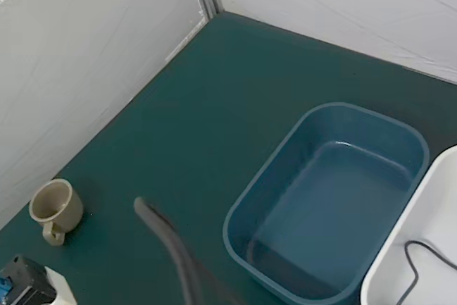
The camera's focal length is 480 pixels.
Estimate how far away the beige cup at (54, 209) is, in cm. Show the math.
True size ≈ 7.7 cm
Edges: (36, 191), (73, 228)
Apparent size = √((73 - 36)² + (228 - 191)²) = 52 px
Distance from the camera = focal length × true size / apparent size = 480 × 7.7 / 52 = 71.1 cm
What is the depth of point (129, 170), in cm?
75.3
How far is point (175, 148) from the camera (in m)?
0.75
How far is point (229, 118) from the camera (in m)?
0.76
